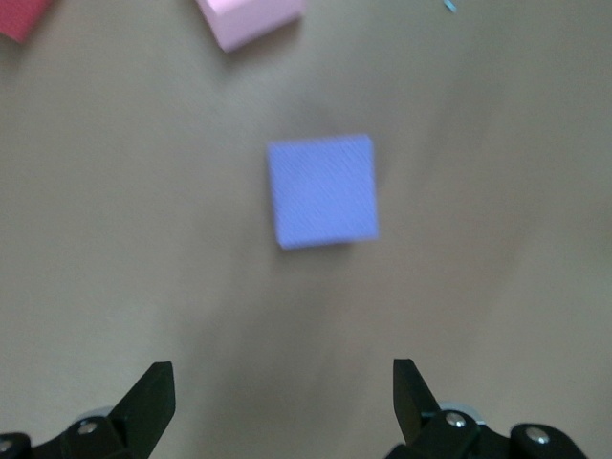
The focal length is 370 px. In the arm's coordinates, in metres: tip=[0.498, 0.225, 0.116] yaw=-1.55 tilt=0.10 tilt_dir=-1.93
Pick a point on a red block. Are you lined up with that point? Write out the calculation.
Red block: at (15, 18)
Going straight down, the gripper lands at: (277, 285)
Error right in the image ≈ -0.153 m
Error up in the image ≈ 0.178 m
Image right, in the arm's axes = (cos(yaw), sin(yaw)) = (cos(-1.55), sin(-1.55)) = (0.021, -1.000)
Image up, in the arm's axes = (-sin(yaw), cos(yaw)) = (1.000, 0.021)
Move = error right * image right + error up * image up = -0.153 * (0.021, -1.000) + 0.178 * (1.000, 0.021) = (0.175, 0.157) m
Goal = tip + move = (0.498, 0.225) + (0.175, 0.157) = (0.673, 0.382) m
Length of the move = sqrt(0.175^2 + 0.157^2) = 0.235 m
Lined up (within 0.02 m)? 0.235 >= 0.02, so no
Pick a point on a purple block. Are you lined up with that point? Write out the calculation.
Purple block: at (321, 177)
Going straight down, the gripper lands at: (277, 285)
Error right in the image ≈ 0.027 m
Error up in the image ≈ 0.081 m
Image right, in the arm's axes = (cos(yaw), sin(yaw)) = (cos(-1.55), sin(-1.55)) = (0.021, -1.000)
Image up, in the arm's axes = (-sin(yaw), cos(yaw)) = (1.000, 0.021)
Move = error right * image right + error up * image up = 0.027 * (0.021, -1.000) + 0.081 * (1.000, 0.021) = (0.082, -0.025) m
Goal = tip + move = (0.498, 0.225) + (0.082, -0.025) = (0.580, 0.200) m
Length of the move = sqrt(0.082^2 + (-0.025)^2) = 0.086 m
Lined up (within 0.02 m)? 0.086 >= 0.02, so no
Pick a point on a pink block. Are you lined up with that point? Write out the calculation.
Pink block: at (239, 21)
Going straight down, the gripper lands at: (277, 285)
Error right in the image ≈ -0.019 m
Error up in the image ≈ 0.173 m
Image right, in the arm's axes = (cos(yaw), sin(yaw)) = (cos(-1.55), sin(-1.55)) = (0.021, -1.000)
Image up, in the arm's axes = (-sin(yaw), cos(yaw)) = (1.000, 0.021)
Move = error right * image right + error up * image up = -0.019 * (0.021, -1.000) + 0.173 * (1.000, 0.021) = (0.173, 0.023) m
Goal = tip + move = (0.498, 0.225) + (0.173, 0.023) = (0.671, 0.248) m
Length of the move = sqrt(0.173^2 + 0.023^2) = 0.175 m
Lined up (within 0.02 m)? 0.175 >= 0.02, so no
